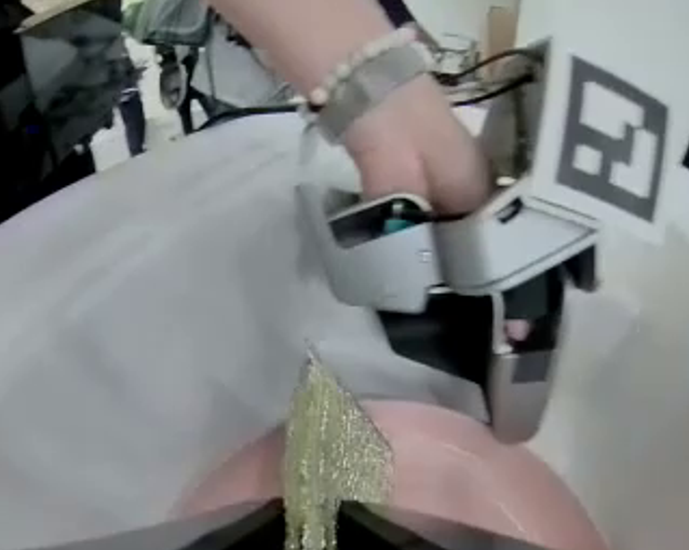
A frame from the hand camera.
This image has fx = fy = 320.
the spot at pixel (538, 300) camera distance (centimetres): 14
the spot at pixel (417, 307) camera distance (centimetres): 15
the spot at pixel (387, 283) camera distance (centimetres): 15
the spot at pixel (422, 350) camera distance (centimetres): 20
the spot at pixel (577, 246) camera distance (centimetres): 11
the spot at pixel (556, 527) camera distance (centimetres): 14
